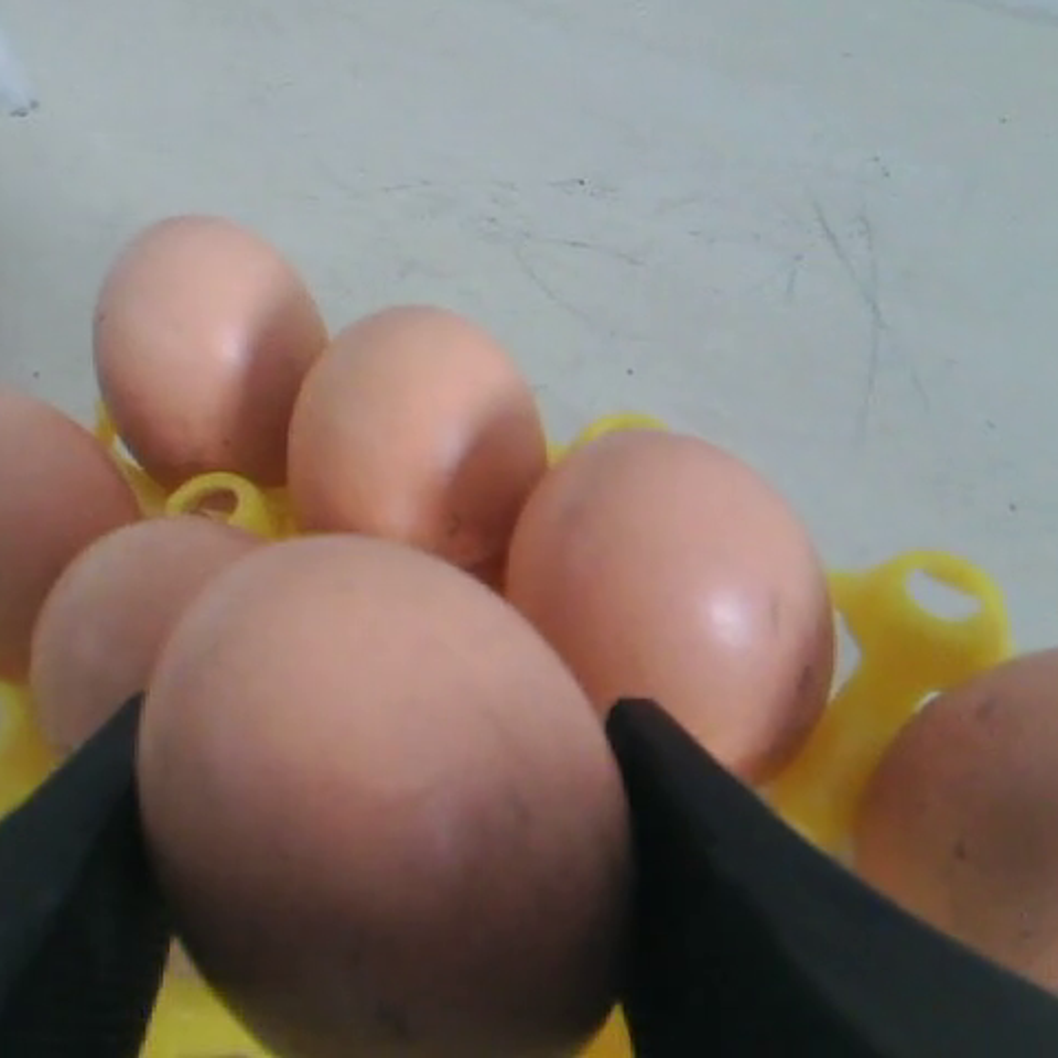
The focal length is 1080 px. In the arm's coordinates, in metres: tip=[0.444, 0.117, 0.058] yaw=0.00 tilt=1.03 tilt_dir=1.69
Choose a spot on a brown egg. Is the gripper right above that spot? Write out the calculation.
Brown egg: at (380, 792)
Going straight down, the gripper lands at: (395, 773)
Error right in the image ≈ 0.005 m
Error up in the image ≈ -0.018 m
Image right, in the arm's axes = (cos(yaw), sin(yaw)) = (cos(0.00), sin(0.00)) = (1.000, 0.000)
Image up, in the arm's axes = (-sin(yaw), cos(yaw)) = (0.000, 1.000)
Move = error right * image right + error up * image up = 0.005 * (1.000, 0.000) + (-0.018) * (0.000, 1.000) = (0.005, -0.018) m
Target = tip + move = (0.444, 0.117) + (0.005, -0.018) = (0.449, 0.099) m
Distance to move = sqrt(0.005^2 + (-0.018)^2) = 0.019 m
Lined up (within 0.02 m)? 0.019 < 0.02, so yes
